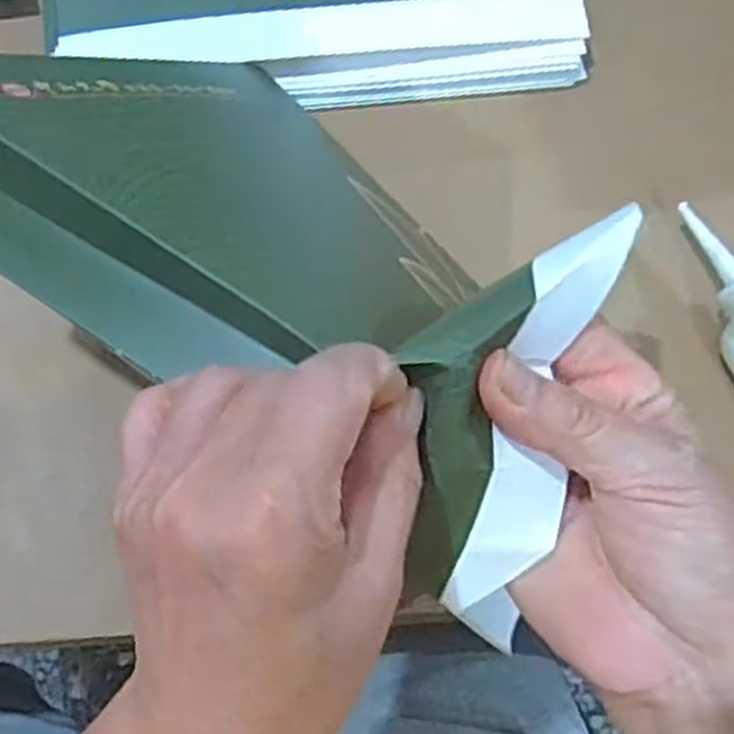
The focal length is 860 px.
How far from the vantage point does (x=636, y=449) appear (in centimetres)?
25.8

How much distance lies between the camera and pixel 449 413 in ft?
0.836

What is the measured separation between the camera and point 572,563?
0.923 feet

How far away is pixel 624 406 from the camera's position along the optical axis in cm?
28.7

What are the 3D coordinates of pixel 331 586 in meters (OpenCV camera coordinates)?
(-0.010, 0.054, 0.209)

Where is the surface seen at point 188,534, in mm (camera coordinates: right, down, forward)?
(-43, 40, 197)

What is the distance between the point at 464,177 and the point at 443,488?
318 millimetres

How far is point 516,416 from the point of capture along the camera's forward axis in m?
0.258

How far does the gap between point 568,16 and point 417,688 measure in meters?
0.419

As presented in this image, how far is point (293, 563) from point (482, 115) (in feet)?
1.347

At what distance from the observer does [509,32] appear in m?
0.570

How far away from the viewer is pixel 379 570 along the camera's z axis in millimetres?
224

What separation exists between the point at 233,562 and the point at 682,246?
43.7 centimetres

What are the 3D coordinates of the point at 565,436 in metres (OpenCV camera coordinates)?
(0.054, 0.021, 0.259)

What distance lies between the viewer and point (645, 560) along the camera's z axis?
0.256 m

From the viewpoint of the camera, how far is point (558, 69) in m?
0.572
